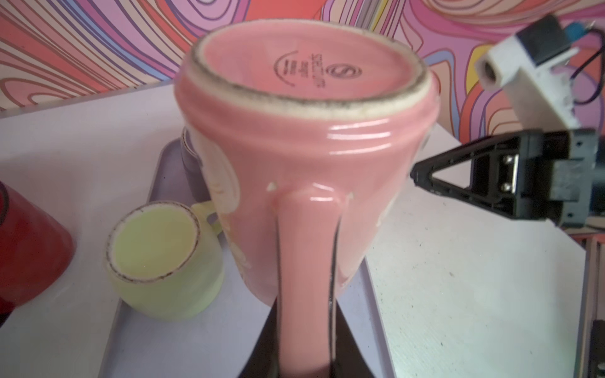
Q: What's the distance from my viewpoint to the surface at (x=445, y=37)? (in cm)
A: Roughly 51.1 cm from the viewpoint.
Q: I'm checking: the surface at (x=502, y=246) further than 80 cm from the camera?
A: no
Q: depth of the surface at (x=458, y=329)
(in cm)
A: Depth: 28.0 cm.
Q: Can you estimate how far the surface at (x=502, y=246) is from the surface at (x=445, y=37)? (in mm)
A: About 456 mm apart.
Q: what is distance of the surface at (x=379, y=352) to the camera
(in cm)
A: Maybe 24.0 cm.
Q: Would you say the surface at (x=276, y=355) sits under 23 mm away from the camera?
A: no
